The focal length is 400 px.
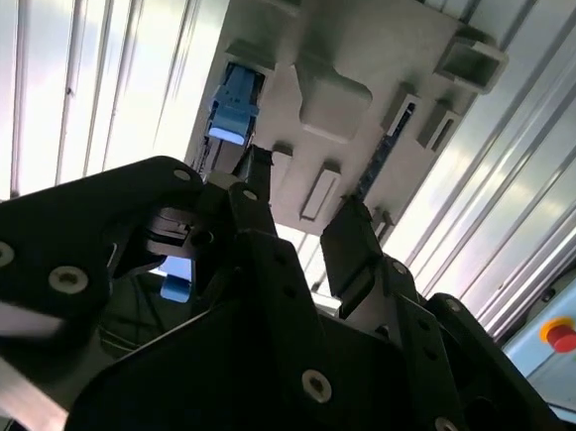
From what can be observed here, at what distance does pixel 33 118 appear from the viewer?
33.7 cm

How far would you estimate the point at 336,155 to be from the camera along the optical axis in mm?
353

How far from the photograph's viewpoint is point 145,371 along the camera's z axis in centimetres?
6.1

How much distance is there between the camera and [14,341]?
6.0 centimetres

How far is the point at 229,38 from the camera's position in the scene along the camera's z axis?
302mm

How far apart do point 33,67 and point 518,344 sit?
55.1 cm

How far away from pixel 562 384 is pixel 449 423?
543mm

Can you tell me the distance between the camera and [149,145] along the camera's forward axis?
35.3 centimetres

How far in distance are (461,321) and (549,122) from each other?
325 millimetres

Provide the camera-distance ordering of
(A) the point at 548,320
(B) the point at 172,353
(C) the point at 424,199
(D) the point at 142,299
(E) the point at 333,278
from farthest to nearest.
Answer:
(D) the point at 142,299
(A) the point at 548,320
(C) the point at 424,199
(E) the point at 333,278
(B) the point at 172,353

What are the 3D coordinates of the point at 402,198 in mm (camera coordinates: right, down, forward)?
(109, -16, 379)

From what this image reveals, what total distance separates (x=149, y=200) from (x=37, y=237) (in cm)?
2.7

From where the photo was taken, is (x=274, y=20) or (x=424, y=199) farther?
(x=424, y=199)

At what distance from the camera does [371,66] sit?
317mm

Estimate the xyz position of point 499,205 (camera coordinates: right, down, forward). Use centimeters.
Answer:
(20.9, -1.0, 39.4)

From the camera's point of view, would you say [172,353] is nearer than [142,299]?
Yes

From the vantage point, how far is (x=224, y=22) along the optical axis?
11.70 inches

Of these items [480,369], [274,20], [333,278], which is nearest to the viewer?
[480,369]

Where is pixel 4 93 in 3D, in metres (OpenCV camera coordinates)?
(-0.242, -0.104, 0.326)

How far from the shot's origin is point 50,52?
0.310m

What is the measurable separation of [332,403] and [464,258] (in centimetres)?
40.7
